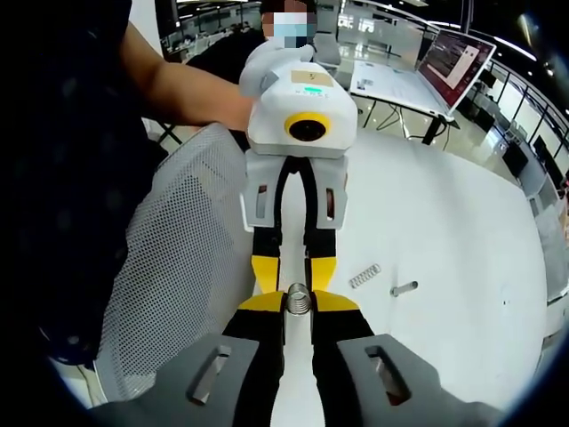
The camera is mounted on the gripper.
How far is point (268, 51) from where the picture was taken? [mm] 90 millimetres
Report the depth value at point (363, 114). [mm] 1886 millimetres
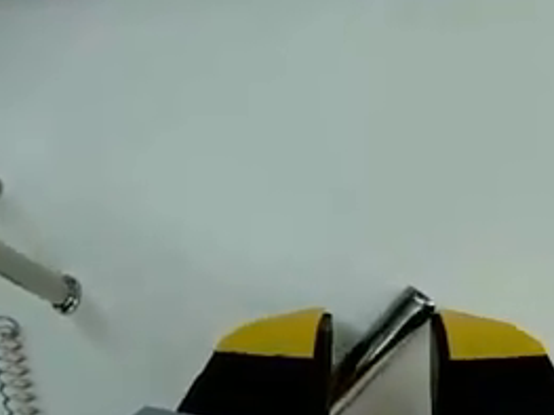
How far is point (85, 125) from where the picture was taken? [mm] 224 millimetres
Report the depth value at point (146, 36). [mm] 245 millimetres
